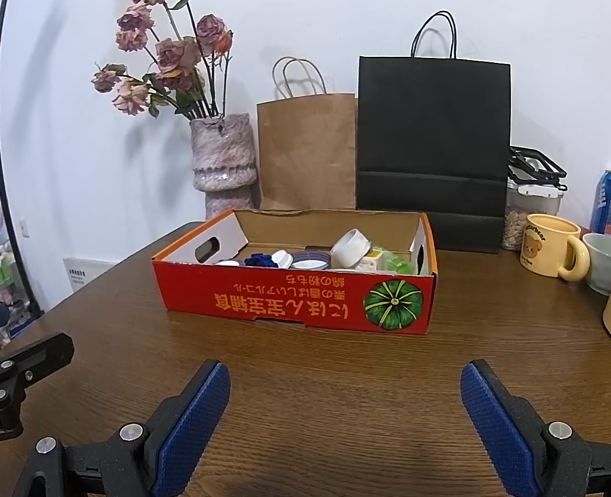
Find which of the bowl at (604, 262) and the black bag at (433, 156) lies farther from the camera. black bag
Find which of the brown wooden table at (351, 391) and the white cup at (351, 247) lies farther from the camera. white cup
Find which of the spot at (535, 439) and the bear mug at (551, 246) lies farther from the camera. bear mug at (551, 246)
